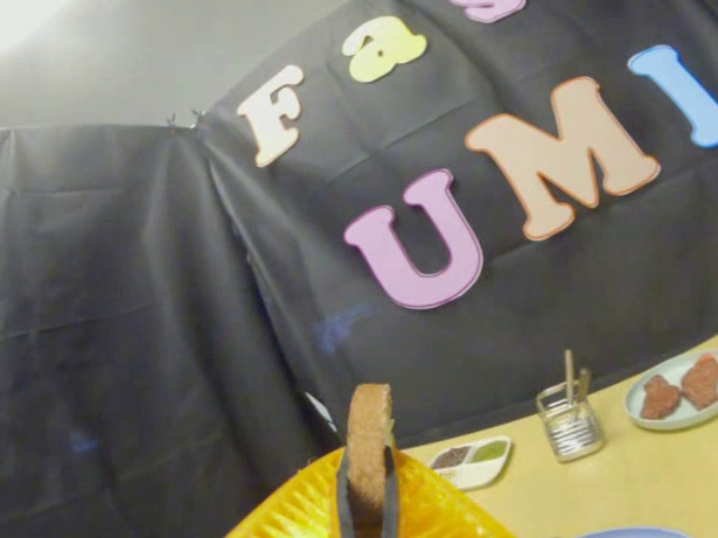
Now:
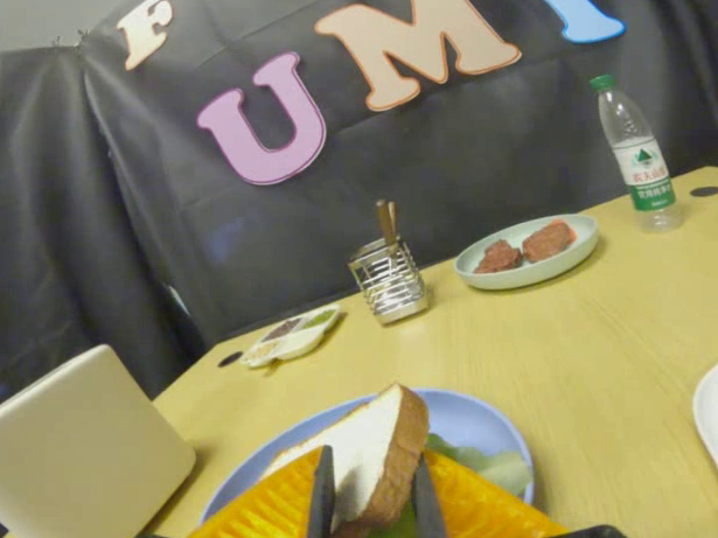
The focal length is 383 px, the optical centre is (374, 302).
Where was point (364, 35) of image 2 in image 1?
[516, 153]
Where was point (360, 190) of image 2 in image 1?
[512, 317]
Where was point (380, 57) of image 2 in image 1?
[533, 179]
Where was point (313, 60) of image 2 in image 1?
[465, 178]
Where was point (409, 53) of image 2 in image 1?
[560, 173]
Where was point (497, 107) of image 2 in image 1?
[641, 227]
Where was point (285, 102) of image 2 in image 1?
[439, 224]
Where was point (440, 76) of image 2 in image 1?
[591, 200]
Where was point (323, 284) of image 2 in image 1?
[474, 406]
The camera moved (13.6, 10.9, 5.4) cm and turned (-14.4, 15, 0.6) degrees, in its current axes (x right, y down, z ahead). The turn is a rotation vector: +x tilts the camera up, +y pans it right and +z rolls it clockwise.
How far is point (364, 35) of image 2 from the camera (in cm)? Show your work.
In image 1: (516, 153)
Lens distortion: too large to triangulate
Estimated depth ≈ 66.6 cm
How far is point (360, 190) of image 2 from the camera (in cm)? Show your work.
In image 1: (512, 317)
Lens distortion: too large to triangulate
Estimated depth ≈ 83.3 cm
